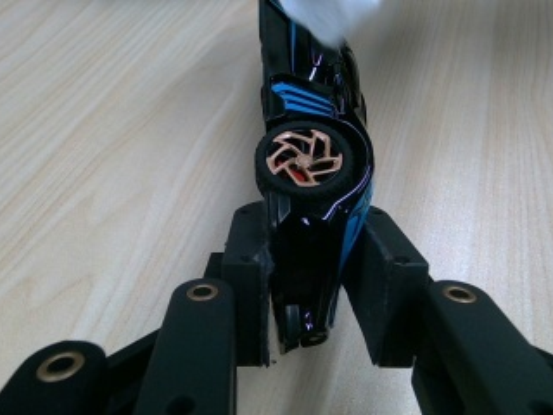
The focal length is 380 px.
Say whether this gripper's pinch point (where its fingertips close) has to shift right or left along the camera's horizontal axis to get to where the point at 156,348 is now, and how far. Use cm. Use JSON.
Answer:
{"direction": "left", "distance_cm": 2.7}

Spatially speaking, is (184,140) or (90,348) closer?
(90,348)

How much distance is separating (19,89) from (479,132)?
235 mm

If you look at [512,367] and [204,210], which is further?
[204,210]

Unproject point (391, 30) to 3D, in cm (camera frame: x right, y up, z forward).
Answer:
(6.7, 10.3, 21.8)

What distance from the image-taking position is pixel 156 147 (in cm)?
17.3

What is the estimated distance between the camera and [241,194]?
0.158 m

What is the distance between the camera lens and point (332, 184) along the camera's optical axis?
0.269ft

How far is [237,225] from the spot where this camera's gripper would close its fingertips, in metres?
0.030

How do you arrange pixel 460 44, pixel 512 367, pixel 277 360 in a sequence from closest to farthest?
1. pixel 512 367
2. pixel 277 360
3. pixel 460 44

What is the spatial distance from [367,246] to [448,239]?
7.5 centimetres

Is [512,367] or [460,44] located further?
[460,44]

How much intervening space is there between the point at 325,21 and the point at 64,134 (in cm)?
14.1

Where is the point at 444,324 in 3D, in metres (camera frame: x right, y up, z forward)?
(0.028, -0.020, 0.063)

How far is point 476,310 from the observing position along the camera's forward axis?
0.216ft

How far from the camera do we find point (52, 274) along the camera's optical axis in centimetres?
14.0

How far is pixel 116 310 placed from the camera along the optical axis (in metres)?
0.132

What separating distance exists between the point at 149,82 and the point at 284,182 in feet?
0.484

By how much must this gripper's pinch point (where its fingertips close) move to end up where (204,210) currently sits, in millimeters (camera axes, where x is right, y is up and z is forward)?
(-39, 6, 41)

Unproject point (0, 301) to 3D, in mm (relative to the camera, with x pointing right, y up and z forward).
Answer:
(-100, -34, 135)

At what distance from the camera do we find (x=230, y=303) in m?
0.068

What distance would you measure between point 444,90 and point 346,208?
140 mm

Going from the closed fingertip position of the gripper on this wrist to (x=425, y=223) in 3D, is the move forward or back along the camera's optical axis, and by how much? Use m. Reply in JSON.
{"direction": "forward", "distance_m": 0.034}

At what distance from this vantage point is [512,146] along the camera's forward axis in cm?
16.8

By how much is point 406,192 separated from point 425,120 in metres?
0.045

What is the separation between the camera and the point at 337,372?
119 mm

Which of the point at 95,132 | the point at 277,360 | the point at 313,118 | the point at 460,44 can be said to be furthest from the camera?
the point at 460,44
